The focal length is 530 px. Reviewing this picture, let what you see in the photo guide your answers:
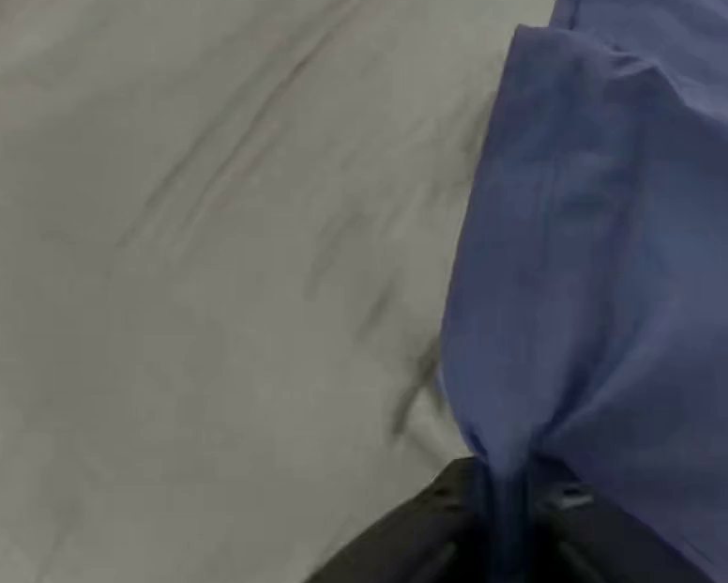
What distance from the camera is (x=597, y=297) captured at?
0.147 meters

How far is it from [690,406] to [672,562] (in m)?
0.094

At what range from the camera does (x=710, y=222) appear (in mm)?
144

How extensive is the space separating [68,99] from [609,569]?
207 millimetres

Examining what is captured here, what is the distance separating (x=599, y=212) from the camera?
149 mm

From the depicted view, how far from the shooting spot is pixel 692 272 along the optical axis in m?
0.143

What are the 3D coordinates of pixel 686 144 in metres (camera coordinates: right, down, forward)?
(0.102, -0.047, 0.144)

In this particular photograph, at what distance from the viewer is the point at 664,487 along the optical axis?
14.2 centimetres

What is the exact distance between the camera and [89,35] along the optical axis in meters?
0.179

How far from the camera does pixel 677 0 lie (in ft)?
0.520

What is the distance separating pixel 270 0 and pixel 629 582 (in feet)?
0.634

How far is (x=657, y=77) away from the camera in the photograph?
148 millimetres

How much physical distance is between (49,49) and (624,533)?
0.794 ft

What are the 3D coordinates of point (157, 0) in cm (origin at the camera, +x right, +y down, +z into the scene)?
(-8.6, -10.7, 18.0)

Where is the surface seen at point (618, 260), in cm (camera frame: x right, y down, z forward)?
(7.6, -0.9, 14.7)

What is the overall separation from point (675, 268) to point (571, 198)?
0.131 ft

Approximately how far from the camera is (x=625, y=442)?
0.481 ft

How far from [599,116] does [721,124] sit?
0.144ft
